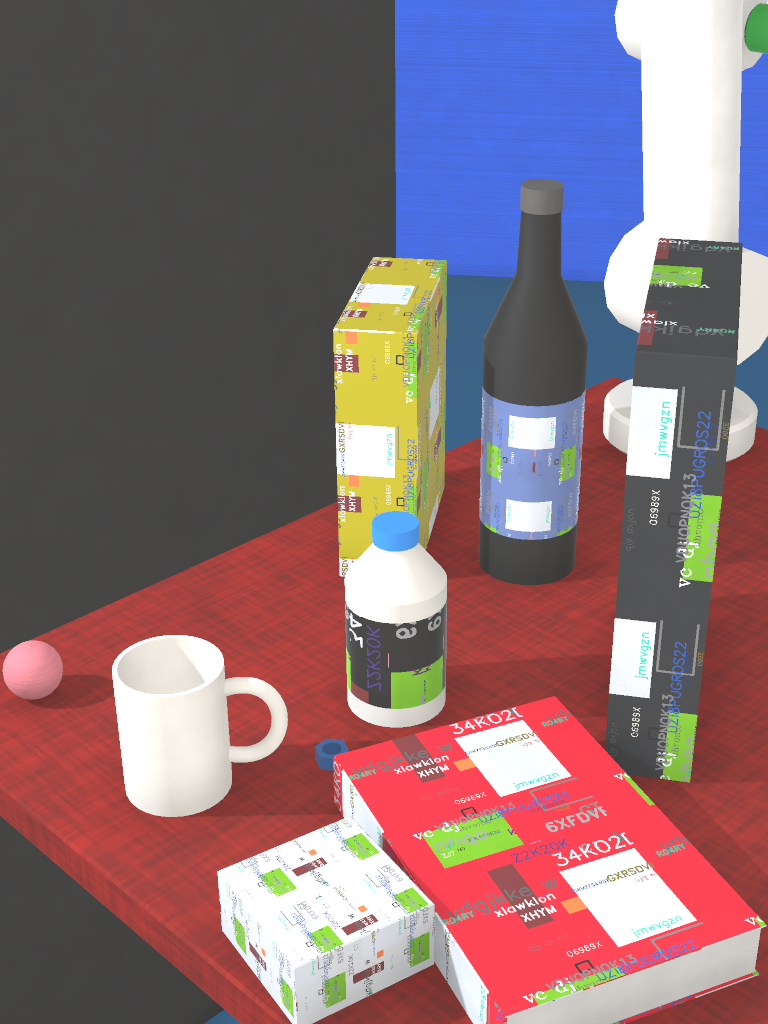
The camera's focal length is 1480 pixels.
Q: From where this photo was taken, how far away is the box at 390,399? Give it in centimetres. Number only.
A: 106.9
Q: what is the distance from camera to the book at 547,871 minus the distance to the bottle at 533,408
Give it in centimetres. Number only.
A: -26.3
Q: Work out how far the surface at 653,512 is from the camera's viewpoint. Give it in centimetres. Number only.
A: 84.0
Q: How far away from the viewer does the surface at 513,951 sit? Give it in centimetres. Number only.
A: 74.9
